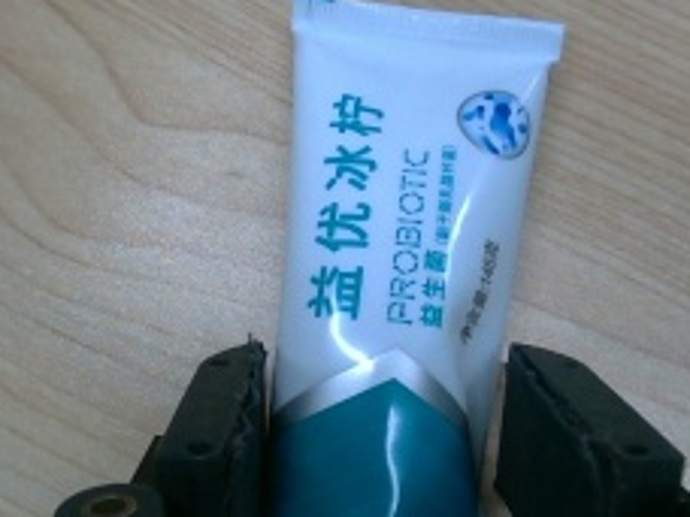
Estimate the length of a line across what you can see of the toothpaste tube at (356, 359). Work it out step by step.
True span ≈ 3.0 cm
Endpoints: (275, 354), (496, 370)
Span in the image = √((496 - 275)² + (370 - 354)²) = 222 px
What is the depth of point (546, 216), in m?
0.115
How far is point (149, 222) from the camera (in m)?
0.118
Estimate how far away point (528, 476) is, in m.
0.084
